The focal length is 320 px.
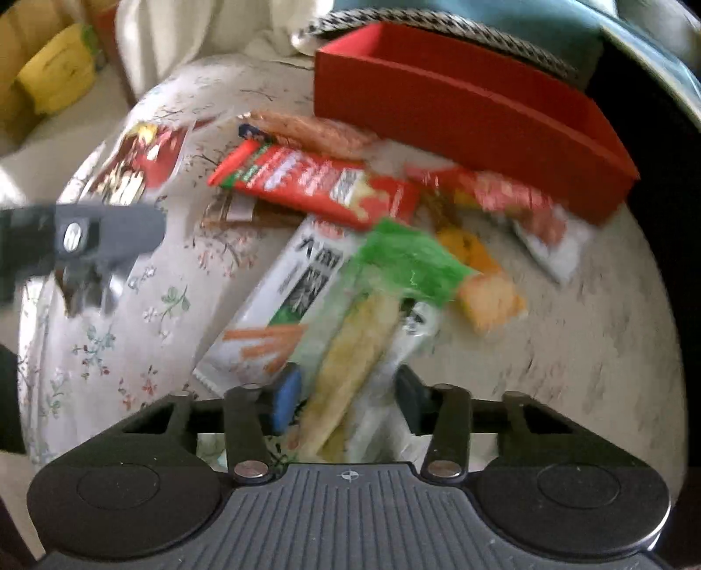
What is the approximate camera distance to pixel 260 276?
0.191 meters

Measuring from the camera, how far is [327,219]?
0.192 metres

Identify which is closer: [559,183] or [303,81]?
[559,183]

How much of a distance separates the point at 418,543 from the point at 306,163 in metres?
0.214

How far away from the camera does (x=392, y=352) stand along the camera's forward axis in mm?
142

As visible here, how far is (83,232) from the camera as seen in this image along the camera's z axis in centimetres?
6.7

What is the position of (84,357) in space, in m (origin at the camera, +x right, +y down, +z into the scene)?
(-0.176, 0.040, 0.162)

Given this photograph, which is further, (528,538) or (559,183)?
(559,183)

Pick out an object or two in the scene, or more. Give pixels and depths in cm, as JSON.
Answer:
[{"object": "red-and-white packet", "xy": [525, 205], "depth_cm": 17.5}, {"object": "orange packet", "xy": [486, 285], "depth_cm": 18.1}, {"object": "long red packet", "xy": [315, 184], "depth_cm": 19.7}, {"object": "brown packet", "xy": [306, 131], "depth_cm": 20.8}, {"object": "red box", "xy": [460, 114], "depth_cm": 20.8}, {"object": "white packet", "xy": [281, 315], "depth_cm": 17.2}]

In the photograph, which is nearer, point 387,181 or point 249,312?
point 249,312

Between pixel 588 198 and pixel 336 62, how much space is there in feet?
0.763

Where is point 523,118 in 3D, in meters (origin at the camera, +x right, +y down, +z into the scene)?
(0.128, -0.131, 0.188)

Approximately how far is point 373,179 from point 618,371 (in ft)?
0.734

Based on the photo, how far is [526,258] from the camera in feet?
0.677

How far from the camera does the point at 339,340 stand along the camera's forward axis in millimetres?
141

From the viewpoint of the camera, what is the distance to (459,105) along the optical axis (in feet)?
0.665

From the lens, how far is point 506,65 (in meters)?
0.278

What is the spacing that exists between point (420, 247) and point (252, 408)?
4.32 inches
